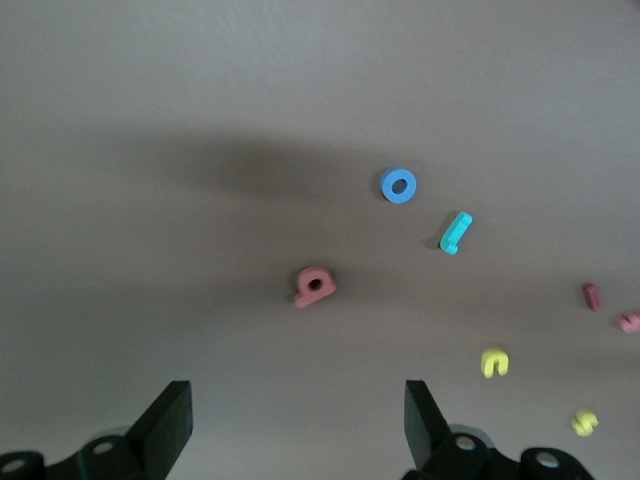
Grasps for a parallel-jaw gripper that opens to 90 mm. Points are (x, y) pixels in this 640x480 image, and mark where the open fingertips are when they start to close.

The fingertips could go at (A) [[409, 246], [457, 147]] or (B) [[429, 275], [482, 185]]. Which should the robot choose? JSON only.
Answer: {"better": "B", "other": "misses"}

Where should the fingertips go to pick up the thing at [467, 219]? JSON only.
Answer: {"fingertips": [[436, 221], [469, 239]]}

